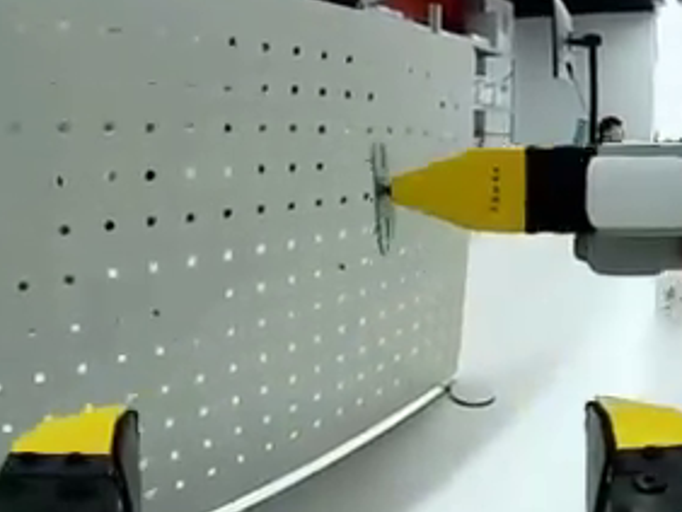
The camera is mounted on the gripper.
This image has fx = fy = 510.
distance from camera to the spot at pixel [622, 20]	177 inches
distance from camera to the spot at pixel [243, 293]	13 inches
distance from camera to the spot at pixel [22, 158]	8 inches
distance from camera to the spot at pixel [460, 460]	17 inches
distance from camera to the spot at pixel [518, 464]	16 inches
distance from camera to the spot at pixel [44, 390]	9 inches
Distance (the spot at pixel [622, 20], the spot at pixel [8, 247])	232 inches
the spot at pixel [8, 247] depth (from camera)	8 inches
